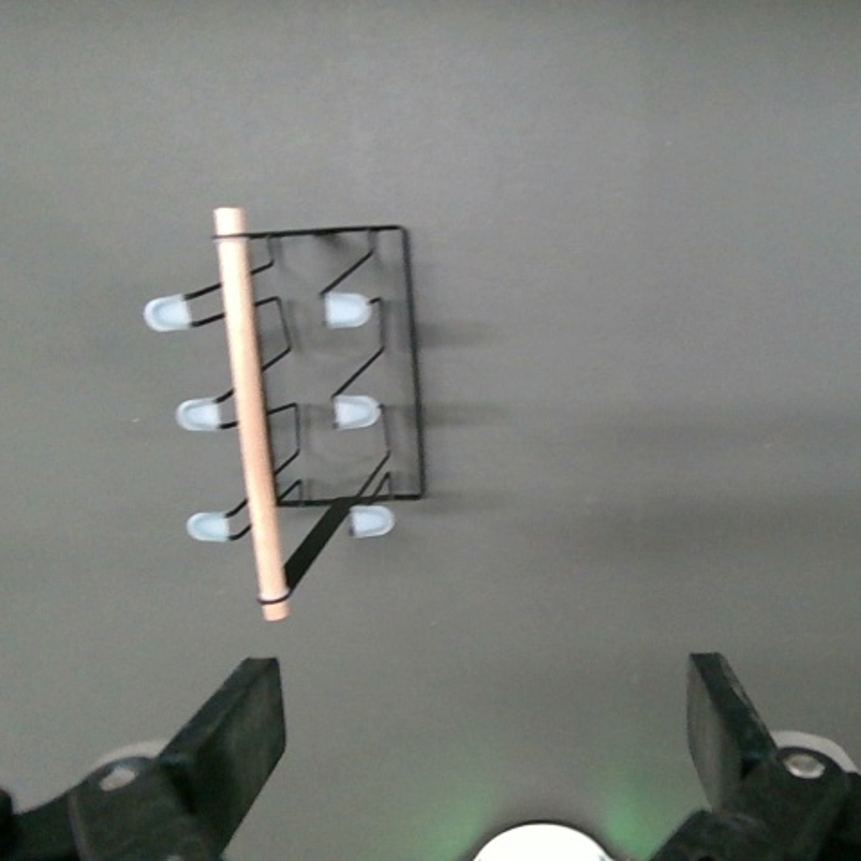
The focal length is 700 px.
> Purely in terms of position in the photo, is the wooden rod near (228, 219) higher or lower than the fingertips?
higher
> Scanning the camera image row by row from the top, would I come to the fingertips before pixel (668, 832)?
yes
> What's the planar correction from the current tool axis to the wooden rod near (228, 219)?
left by 15 cm, up by 16 cm
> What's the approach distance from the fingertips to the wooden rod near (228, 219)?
approx. 22 cm
